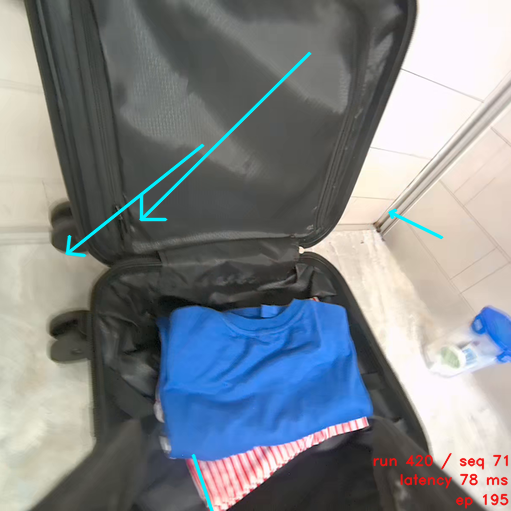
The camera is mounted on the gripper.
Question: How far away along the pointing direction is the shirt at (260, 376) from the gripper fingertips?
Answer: About 21.3 cm

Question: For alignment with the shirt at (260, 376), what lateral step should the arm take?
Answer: Right by 0.8 cm

